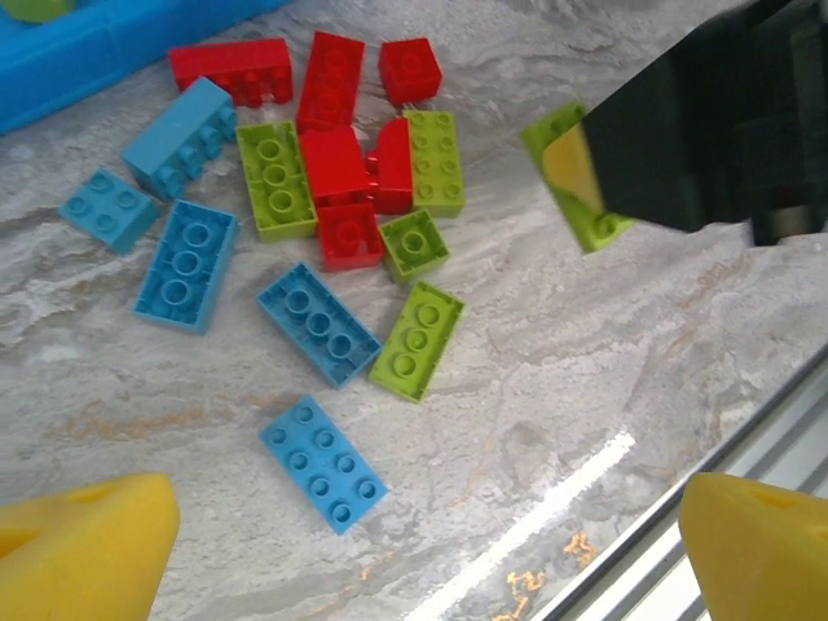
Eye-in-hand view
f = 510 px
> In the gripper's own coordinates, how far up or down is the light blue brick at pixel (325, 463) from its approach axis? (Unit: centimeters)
Down by 10.2 centimeters.
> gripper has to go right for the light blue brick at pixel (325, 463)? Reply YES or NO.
NO.
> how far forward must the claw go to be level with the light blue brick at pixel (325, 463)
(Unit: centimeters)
~12.2 centimeters.
